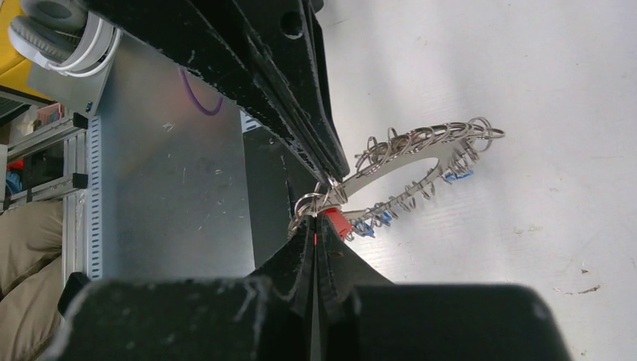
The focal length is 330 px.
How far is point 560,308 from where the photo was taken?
297 mm

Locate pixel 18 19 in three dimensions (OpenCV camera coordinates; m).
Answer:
(-0.551, -0.300, 0.591)

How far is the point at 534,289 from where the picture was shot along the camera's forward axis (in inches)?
12.10

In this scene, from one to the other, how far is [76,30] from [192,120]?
1.311 feet

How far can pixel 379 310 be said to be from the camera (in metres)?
0.031

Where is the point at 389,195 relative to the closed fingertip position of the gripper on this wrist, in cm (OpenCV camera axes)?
(8.3, -0.3, 22.7)

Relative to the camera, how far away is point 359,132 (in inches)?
15.89

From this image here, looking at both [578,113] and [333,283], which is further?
[578,113]

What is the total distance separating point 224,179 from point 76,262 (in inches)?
15.06

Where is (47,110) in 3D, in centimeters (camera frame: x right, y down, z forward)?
(-185.9, -49.5, 219.9)

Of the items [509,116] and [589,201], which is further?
[509,116]

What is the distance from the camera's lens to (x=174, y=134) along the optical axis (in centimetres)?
54.4

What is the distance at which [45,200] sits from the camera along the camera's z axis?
0.666 metres

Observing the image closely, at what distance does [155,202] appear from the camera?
1.784 feet

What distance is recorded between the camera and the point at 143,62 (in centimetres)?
60.2

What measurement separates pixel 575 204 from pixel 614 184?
35 mm

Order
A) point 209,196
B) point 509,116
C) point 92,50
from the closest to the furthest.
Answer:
point 509,116 → point 209,196 → point 92,50

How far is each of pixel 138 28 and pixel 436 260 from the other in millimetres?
335

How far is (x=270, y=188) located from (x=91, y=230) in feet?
1.331

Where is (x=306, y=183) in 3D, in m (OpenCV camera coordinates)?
(-0.017, 0.000, 0.427)

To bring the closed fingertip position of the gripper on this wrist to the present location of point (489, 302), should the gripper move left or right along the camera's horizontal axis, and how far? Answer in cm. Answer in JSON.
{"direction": "right", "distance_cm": 1.8}

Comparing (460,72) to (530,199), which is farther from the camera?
(460,72)

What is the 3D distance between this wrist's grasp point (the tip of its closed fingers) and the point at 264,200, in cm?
31.0

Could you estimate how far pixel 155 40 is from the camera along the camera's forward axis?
98 millimetres

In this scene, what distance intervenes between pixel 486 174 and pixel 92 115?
0.684 metres

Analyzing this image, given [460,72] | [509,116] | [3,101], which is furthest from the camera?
[3,101]

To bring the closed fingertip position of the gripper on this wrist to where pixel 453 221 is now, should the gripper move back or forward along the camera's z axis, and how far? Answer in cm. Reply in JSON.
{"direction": "forward", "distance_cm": 19.6}
